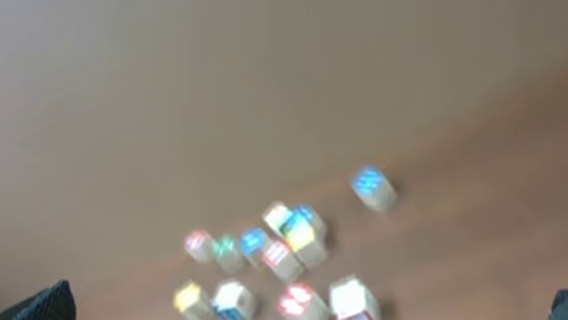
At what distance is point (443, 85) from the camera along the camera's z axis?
0.601m

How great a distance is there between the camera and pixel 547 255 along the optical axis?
37.2 cm

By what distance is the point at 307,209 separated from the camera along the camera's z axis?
0.601m

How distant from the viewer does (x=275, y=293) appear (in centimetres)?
56.0

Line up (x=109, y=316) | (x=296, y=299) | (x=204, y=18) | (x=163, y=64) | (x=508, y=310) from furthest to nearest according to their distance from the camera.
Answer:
(x=109, y=316) → (x=163, y=64) → (x=204, y=18) → (x=296, y=299) → (x=508, y=310)

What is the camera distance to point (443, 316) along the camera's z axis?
0.391 m

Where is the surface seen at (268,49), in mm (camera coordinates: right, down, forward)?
(-19, -141, 617)

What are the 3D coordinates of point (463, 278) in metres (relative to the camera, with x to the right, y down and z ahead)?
(0.151, 0.099, 0.408)

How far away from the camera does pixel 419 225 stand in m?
0.496

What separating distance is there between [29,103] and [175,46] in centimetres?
25.2

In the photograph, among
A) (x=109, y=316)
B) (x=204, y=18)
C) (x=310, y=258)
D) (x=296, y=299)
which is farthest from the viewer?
(x=109, y=316)

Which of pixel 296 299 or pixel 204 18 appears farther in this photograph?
pixel 204 18

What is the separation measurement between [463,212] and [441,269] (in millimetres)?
69

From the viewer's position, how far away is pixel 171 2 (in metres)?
0.603

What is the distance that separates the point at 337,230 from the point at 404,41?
240 mm

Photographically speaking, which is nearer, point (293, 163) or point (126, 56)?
point (126, 56)

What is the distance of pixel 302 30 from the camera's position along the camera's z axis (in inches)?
23.41

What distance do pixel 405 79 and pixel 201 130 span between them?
0.292m

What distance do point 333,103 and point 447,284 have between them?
30.1 centimetres

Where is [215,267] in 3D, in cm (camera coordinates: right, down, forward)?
(-9.4, 14.8, 69.3)

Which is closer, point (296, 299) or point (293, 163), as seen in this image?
point (296, 299)

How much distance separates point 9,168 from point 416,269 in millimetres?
662

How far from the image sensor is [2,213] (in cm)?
85.9
